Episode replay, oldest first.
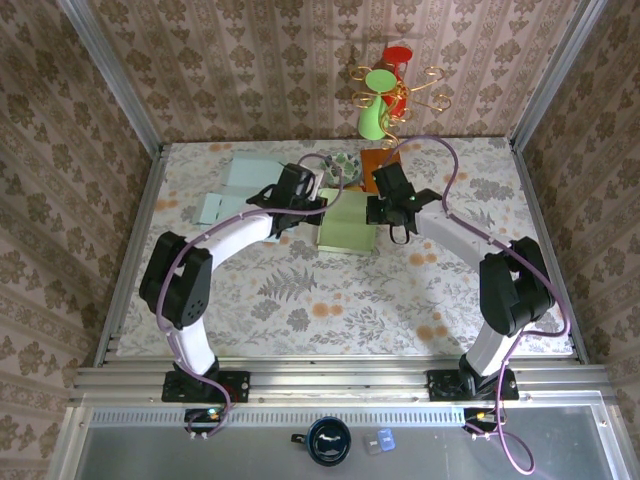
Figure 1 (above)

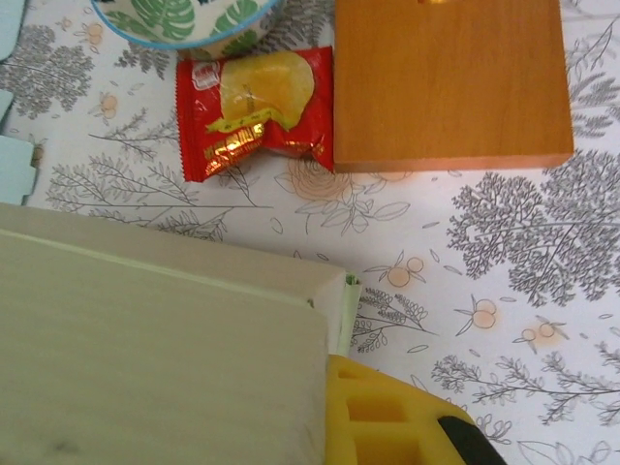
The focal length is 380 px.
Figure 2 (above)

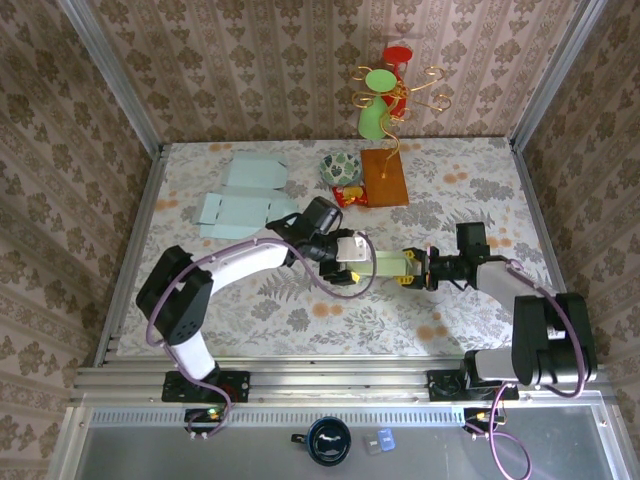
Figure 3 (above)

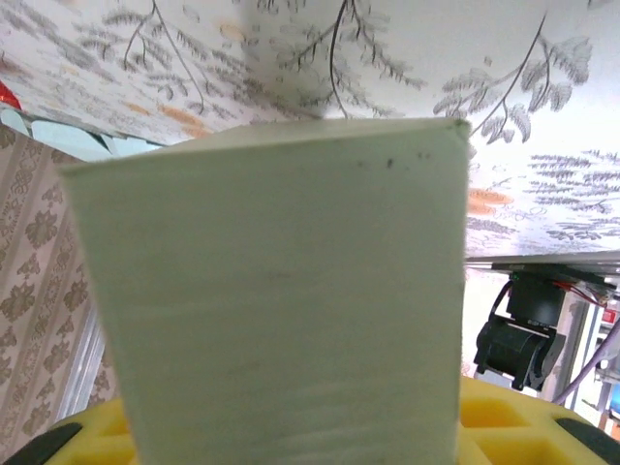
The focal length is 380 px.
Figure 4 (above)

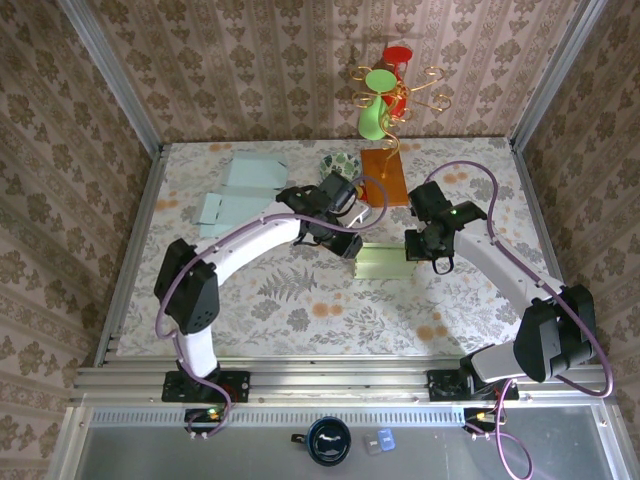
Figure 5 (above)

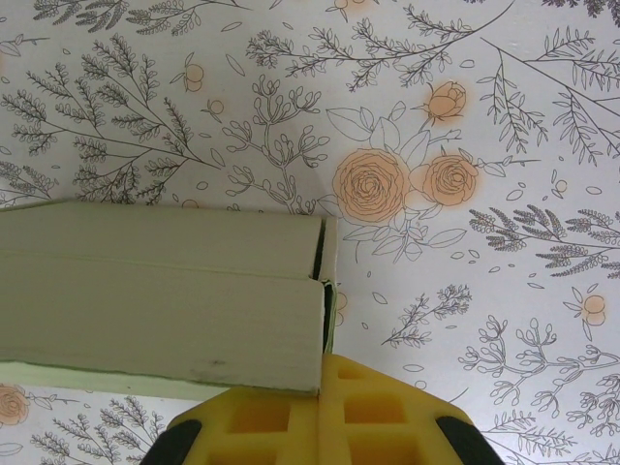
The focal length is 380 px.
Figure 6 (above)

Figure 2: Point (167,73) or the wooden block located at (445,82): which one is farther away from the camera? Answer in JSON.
{"value": "point (167,73)"}

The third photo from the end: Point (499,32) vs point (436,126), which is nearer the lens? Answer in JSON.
{"value": "point (436,126)"}

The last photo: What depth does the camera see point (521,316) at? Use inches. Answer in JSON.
{"value_in": 8.1}

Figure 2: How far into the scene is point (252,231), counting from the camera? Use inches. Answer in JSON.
{"value_in": 8.8}

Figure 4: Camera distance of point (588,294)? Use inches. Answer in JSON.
{"value_in": 17.8}

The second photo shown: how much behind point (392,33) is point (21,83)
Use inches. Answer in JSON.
{"value_in": 2.3}

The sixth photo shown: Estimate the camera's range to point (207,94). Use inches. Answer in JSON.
{"value_in": 7.7}

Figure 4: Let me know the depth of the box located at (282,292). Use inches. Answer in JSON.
{"value_in": 1.9}

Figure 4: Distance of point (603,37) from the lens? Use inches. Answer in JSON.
{"value_in": 3.1}

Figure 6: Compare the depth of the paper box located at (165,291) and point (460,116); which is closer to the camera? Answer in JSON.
{"value": "paper box located at (165,291)"}

